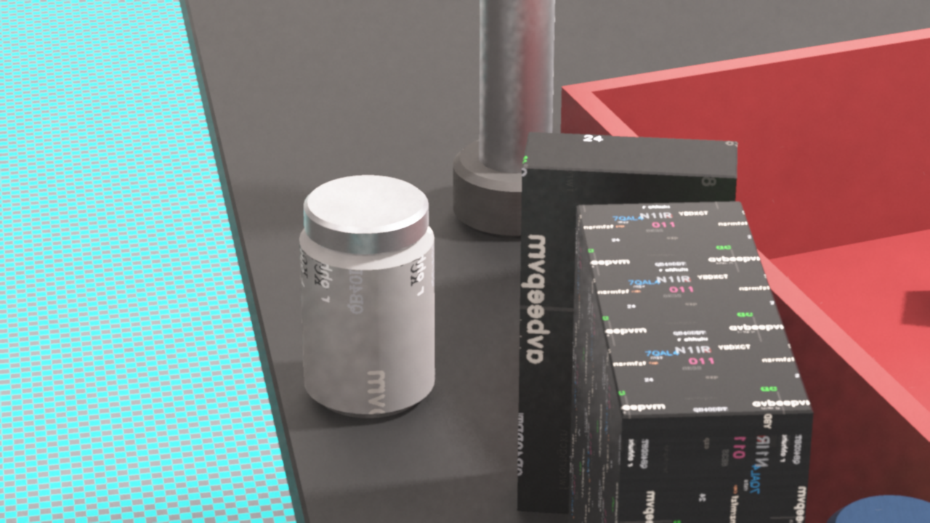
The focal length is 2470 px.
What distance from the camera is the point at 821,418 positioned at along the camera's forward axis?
1.044m

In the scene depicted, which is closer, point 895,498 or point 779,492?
point 779,492

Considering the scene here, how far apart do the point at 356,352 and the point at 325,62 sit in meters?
0.444

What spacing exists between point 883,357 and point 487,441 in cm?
21.5

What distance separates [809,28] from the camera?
163.7cm

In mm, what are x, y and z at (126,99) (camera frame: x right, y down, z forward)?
(-490, -235, 3571)

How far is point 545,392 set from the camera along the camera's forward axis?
1.099 m

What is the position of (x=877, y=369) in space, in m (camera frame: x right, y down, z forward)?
(0.168, 0.044, 1.007)

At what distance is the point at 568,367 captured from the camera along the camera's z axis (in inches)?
42.97

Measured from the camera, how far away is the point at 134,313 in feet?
9.877

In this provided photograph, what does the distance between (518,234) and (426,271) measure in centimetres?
19.4

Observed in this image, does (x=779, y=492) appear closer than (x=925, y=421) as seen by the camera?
Yes

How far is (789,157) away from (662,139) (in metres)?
0.260

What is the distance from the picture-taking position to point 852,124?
1322 mm

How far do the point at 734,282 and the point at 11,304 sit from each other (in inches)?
88.55

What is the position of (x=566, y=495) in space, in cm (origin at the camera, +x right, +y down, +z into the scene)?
(4.6, 10.6, 112.3)

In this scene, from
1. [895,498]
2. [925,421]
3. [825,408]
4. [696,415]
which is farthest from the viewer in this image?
[825,408]

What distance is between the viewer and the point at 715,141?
42.12 inches

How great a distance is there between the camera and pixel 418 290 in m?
1.175

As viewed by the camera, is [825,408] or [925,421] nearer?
[925,421]

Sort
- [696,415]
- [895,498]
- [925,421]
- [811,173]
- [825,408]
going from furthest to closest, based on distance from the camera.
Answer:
[811,173] > [825,408] > [925,421] > [895,498] > [696,415]

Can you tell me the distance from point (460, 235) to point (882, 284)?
23.3 centimetres

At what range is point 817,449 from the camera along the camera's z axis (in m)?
1.052
